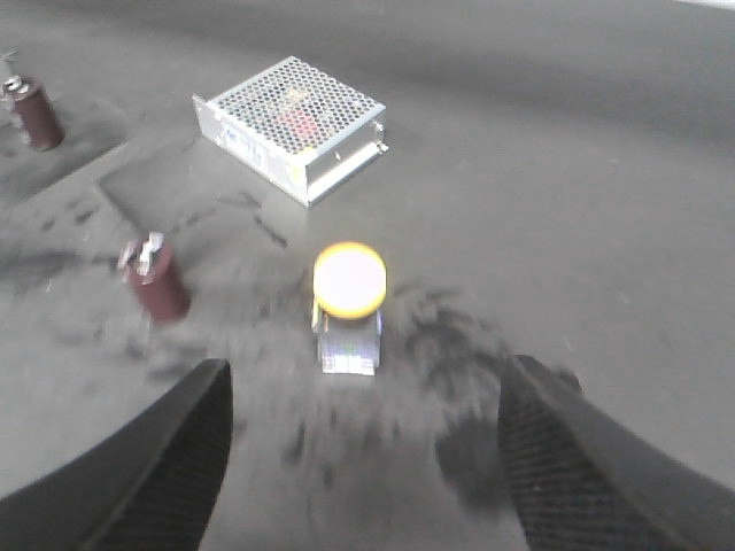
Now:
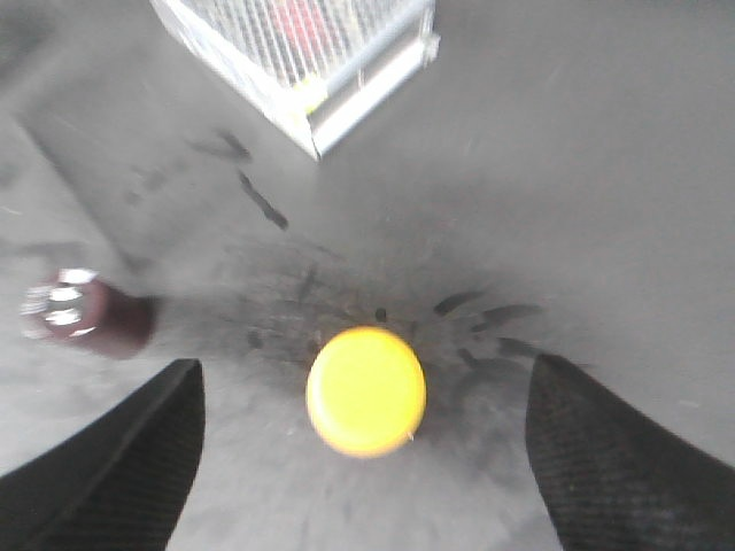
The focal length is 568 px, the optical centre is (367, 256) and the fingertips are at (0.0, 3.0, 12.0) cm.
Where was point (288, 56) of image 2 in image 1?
[292, 139]
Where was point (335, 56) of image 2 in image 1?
[323, 138]
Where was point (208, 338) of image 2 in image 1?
[230, 313]
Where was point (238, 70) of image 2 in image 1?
[256, 147]
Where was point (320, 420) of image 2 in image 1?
[321, 298]
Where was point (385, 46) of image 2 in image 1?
[355, 133]
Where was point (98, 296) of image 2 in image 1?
[165, 259]
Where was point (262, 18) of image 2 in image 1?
[275, 119]
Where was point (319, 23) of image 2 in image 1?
[312, 122]
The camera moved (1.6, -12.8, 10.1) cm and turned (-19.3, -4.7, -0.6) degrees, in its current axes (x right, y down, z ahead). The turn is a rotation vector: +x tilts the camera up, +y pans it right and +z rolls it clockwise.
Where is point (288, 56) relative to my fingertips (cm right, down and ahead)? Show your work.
Match in image 1: (292, 139)
Lens distortion: small
Corrected for the turn = (292, 139) rotated by (19.3, 4.7, 0.6) degrees = (335, -83)
Shift in y = -83 − 56 = -139 px
Pixels from centre = -83 − 256 = -339 px
Depth = (focal length × move down − pixels from centre × move ahead) / shift = (568 × (-12.8) − (-339) × 10.1) / (-139) = (-7270.4 − (-3423.9)) / (-139) = -3846.5 / (-139) = 27.7 cm
Right of the camera = (x − centre x) × depth / focal length = (288 − 367) × 27.7 / 568 = -3.9 cm
Down from the camera = (y − centre y) × depth / focal length = (56 − 256) × 27.7 / 568 = -9.8 cm
From the fingertips = (right, down, depth) − fingertips = (-3.9, -9.8, 27.7) − (0.0, 3.0, 12.0) = (-3.9, -12.8, 15.7) cm
Would the fingertips close on that exact spot? no
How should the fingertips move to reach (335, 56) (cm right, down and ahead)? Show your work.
Match in image 1: (323, 138)
Lens distortion: small
Corrected for the turn = (323, 138) rotated by (19.3, 4.7, 0.6) degrees = (370, -85)
Shift in y = -85 − 56 = -141 px
Pixels from centre = -85 − 256 = -341 px
Depth = (focal length × move down − pixels from centre × move ahead) / shift = (568 × (-12.8) − (-341) × 10.1) / (-141) = (-7270.4 − (-3444.1)) / (-141) = -3826.3 / (-141) = 27.1 cm
Right of the camera = (x − centre x) × depth / focal length = (335 − 367) × 27.1 / 568 = -1.5 cm
Down from the camera = (y − centre y) × depth / focal length = (56 − 256) × 27.1 / 568 = -9.5 cm
From the fingertips = (right, down, depth) − fingertips = (-1.5, -9.5, 27.1) − (0.0, 3.0, 12.0) = (-1.5, -12.5, 15.1) cm
Would the fingertips close on that exact spot? no
